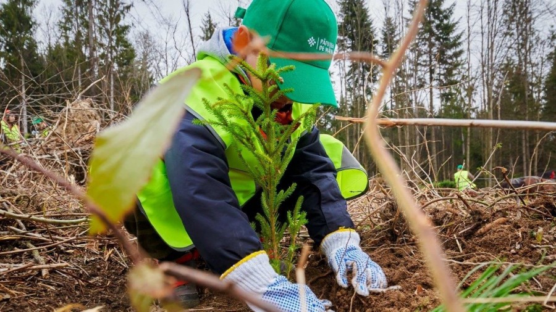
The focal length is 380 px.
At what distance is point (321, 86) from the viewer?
171 cm

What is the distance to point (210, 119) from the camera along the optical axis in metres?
1.55

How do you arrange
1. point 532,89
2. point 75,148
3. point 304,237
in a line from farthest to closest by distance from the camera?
point 532,89 → point 75,148 → point 304,237

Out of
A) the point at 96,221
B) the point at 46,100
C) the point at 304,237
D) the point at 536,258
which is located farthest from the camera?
the point at 46,100

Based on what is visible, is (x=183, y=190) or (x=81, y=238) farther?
(x=81, y=238)

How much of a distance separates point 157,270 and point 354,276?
140 centimetres

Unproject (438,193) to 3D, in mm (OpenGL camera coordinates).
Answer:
(1113, -260, -2613)

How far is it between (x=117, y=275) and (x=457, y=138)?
29.8 meters

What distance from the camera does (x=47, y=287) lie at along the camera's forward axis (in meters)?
1.76

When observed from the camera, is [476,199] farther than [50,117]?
No

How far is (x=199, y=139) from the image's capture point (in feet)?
5.04

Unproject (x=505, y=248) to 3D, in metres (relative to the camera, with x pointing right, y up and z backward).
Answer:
(0.91, -0.37, -1.50)

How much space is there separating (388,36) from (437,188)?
62.0 feet

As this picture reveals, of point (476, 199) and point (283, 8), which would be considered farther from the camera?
point (476, 199)

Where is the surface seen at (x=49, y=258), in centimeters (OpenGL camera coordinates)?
(-125, -56, -206)

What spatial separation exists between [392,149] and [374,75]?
87.8 inches

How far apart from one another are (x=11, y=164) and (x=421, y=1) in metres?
4.50

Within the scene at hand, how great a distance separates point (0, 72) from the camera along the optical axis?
3.10m

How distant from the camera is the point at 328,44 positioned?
158 centimetres

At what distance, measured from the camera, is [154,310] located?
1577 millimetres

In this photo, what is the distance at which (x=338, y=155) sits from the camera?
8.48ft

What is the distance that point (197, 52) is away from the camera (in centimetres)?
200

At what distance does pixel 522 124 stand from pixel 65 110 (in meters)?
4.93
